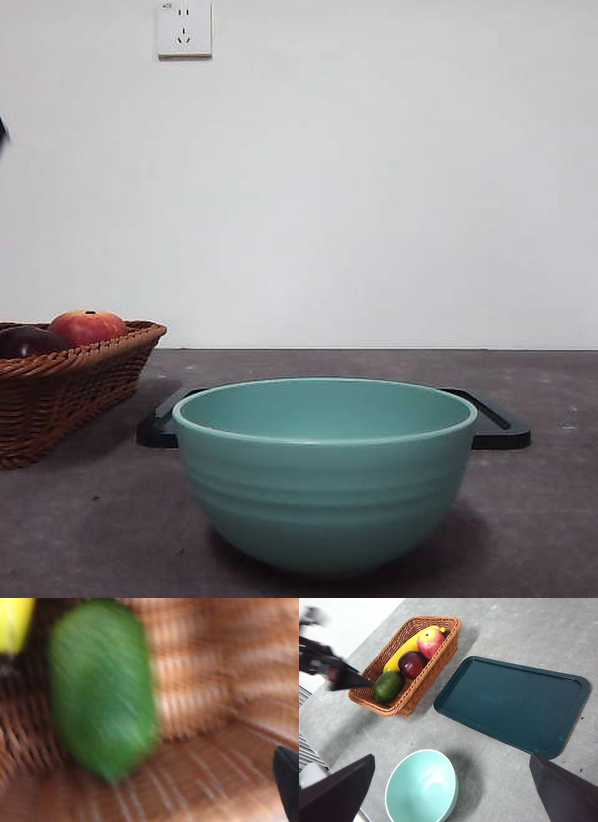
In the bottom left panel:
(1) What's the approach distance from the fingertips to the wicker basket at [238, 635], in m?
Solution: About 0.093 metres
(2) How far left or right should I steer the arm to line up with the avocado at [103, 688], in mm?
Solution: Left: 15 millimetres
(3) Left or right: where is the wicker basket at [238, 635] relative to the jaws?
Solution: Right
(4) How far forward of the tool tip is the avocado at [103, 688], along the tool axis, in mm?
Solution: About 44 millimetres
